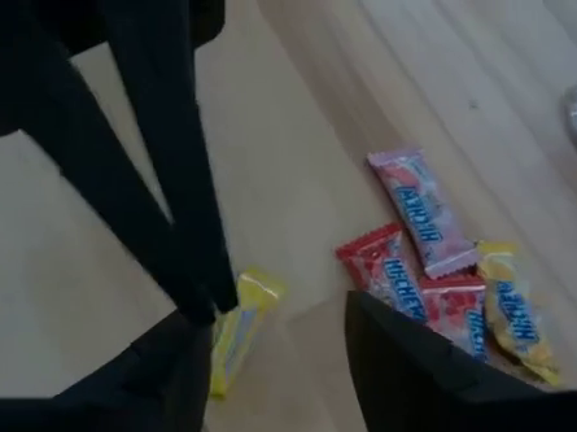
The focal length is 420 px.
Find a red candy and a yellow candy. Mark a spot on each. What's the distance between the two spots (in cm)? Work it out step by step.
Red candy: at (454, 293), depth ≈ 17.4 cm
Yellow candy: at (508, 309), depth ≈ 16.7 cm
Gap in the image plane ≈ 1.9 cm
Depth gap = 17.4 - 16.7 = 0.7 cm
Total distance = √(gap in the image plane² + depth gap²) = √(1.9² + 0.7²) = 2.0 cm
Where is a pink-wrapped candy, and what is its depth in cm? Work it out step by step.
Pixel: (446, 248)
Edges: (394, 151), (455, 270)
Apparent size = √((455 - 394)² + (270 - 151)²) = 134 px
Actual size ≈ 6.0 cm
Distance from the camera = focal length · actual size / apparent size = 420 · 6.0 / 134 = 18.8 cm
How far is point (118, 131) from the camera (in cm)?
19.9
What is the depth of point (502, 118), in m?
0.207
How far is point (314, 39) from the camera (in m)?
0.217
